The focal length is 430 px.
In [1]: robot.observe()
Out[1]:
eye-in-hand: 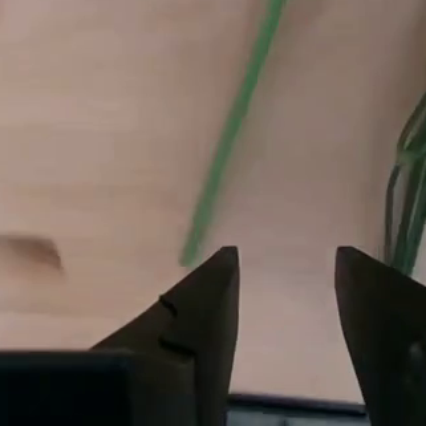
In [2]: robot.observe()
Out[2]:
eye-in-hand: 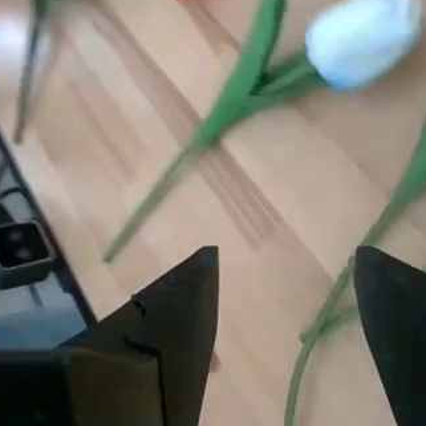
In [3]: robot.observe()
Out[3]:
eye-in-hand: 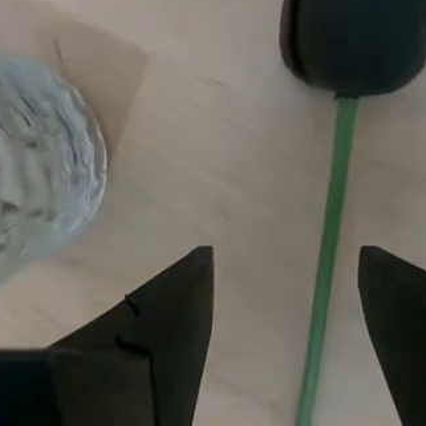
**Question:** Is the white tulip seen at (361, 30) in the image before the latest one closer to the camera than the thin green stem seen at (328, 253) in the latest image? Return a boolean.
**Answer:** False

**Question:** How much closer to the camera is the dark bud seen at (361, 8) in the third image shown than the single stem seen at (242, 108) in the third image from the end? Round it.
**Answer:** 3 cm.

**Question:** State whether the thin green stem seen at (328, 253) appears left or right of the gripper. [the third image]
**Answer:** Right.

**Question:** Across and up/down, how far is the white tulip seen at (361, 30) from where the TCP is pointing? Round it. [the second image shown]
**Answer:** 3 cm to the right, 6 cm up.

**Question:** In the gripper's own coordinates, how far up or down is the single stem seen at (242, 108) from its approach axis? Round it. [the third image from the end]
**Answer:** 3 cm up.

